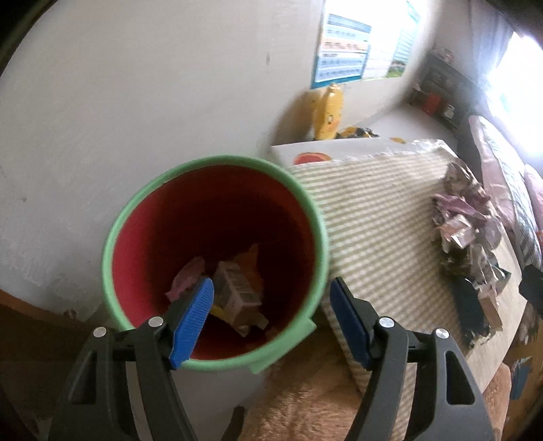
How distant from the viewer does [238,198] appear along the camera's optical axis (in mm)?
287

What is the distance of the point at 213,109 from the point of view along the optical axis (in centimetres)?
38.9

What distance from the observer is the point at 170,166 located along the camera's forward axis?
1.338ft

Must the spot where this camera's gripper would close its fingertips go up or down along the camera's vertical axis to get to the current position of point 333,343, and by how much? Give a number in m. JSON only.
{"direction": "down", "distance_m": 0.099}

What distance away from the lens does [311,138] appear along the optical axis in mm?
785

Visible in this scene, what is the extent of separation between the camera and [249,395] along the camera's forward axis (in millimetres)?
497

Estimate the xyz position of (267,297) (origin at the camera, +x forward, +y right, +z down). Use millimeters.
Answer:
(359, -7, 122)

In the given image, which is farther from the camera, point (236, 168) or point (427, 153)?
point (427, 153)

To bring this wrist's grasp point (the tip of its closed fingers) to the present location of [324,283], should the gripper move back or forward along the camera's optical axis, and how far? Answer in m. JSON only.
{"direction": "forward", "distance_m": 0.050}

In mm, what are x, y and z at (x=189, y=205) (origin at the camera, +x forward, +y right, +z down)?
(285, -120, -34)

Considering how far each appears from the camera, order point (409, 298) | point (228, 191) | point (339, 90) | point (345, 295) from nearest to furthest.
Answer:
1. point (345, 295)
2. point (409, 298)
3. point (228, 191)
4. point (339, 90)

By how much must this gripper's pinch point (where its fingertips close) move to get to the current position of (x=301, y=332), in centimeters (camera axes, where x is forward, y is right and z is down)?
(3.7, 2.6, 5.7)

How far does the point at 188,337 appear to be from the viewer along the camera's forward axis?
74mm

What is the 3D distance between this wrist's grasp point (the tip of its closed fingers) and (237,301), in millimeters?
197

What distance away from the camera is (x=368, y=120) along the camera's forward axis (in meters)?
1.106

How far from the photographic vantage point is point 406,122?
1316 mm

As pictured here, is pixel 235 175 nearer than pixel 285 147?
Yes

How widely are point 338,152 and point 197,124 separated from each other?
0.968 feet

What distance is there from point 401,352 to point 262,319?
1.024 feet

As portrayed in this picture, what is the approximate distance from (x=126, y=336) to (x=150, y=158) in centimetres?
39.4

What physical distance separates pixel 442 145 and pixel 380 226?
1.301ft

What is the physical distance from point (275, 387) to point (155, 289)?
210 millimetres

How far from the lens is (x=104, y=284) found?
15.0cm

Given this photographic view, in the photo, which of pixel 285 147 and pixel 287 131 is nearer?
pixel 285 147

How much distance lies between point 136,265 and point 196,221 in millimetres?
122

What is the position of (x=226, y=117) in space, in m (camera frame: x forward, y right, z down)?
(0.431, -0.106, -0.260)

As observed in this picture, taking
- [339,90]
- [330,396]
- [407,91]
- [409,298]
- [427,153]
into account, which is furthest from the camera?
[407,91]
